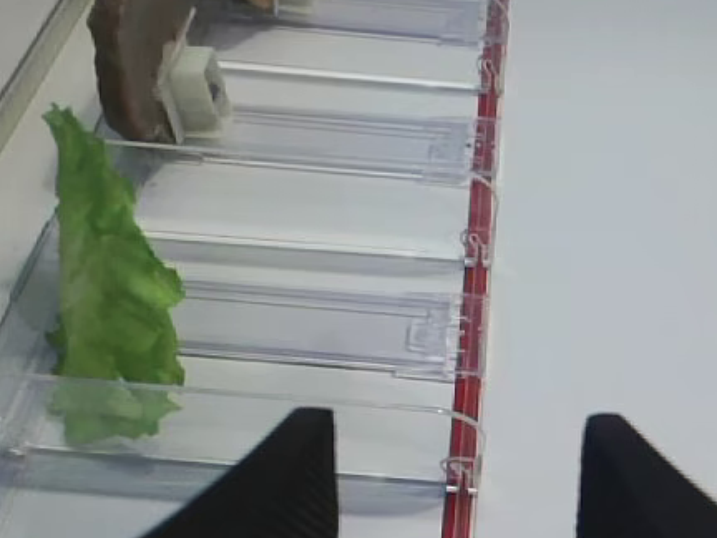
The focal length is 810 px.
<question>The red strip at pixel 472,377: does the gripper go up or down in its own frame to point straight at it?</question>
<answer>down</answer>
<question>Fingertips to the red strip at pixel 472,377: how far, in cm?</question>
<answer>20.6 centimeters</answer>
